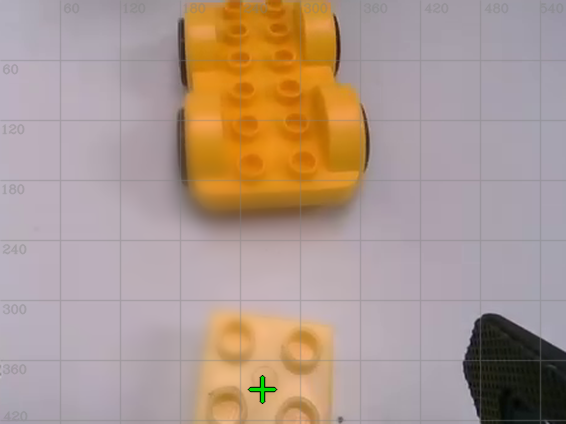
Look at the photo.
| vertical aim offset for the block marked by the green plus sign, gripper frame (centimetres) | down: 3 |
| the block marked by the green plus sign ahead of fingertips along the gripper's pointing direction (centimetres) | 1 |
